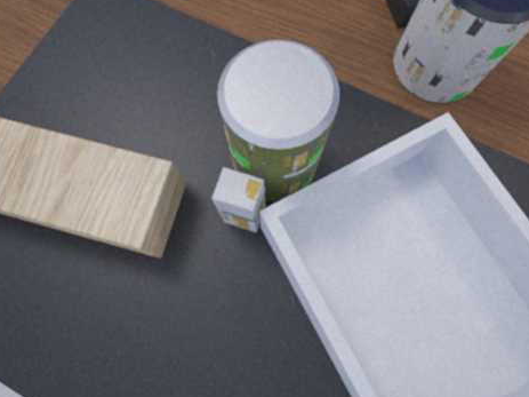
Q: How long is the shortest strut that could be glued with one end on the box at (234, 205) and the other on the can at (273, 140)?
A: 0.4 centimetres
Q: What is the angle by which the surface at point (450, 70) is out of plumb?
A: 0 deg
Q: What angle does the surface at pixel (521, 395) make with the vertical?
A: 0 deg
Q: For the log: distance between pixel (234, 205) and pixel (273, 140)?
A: 5.7 centimetres
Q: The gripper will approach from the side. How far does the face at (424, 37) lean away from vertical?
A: 0 deg
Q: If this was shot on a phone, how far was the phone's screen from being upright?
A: 76 deg
